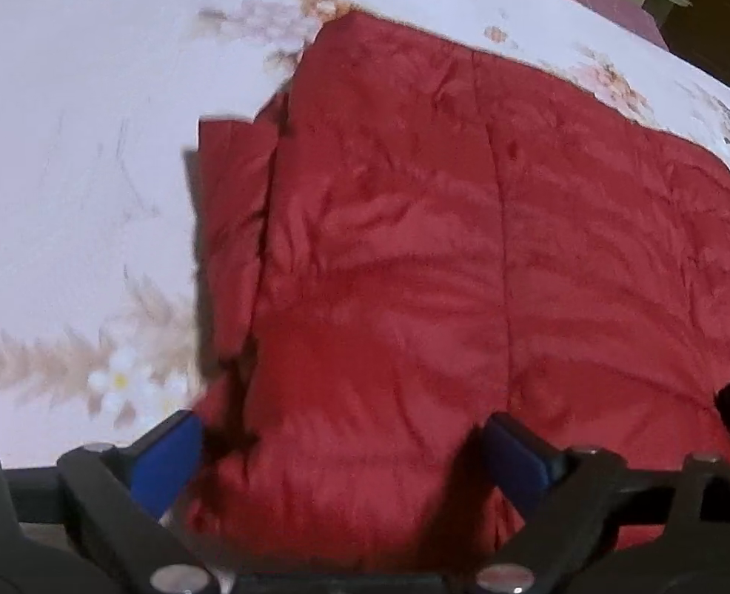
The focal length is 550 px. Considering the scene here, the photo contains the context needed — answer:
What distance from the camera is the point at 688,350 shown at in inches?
8.41

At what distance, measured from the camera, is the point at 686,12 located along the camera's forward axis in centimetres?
244.9

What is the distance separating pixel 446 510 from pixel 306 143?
15.1 centimetres

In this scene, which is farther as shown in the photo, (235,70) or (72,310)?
(235,70)

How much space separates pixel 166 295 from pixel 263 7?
0.28 m

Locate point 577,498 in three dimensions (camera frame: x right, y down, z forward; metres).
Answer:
(0.035, 0.033, 0.082)

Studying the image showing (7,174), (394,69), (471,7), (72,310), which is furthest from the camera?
(471,7)

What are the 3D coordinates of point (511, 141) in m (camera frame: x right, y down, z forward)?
(0.074, -0.077, 0.262)

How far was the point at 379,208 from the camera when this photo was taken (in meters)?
0.20

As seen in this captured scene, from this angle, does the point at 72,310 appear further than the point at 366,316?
Yes

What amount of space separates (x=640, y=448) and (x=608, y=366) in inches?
1.26

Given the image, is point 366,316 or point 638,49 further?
point 638,49

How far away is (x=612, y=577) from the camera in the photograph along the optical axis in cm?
5.9

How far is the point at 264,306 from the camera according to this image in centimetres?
17.0

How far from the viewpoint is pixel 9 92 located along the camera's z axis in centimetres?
25.1

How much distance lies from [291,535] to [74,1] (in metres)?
0.40

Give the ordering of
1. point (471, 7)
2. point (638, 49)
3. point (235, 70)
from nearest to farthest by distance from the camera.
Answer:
point (235, 70)
point (471, 7)
point (638, 49)

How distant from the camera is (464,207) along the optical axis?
0.22 m

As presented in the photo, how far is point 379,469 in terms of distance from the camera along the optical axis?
132mm

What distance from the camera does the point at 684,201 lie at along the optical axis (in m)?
0.31

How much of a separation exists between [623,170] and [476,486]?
225mm

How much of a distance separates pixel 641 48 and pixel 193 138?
643 millimetres

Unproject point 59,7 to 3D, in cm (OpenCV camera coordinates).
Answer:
(-22.1, -21.1, 31.6)
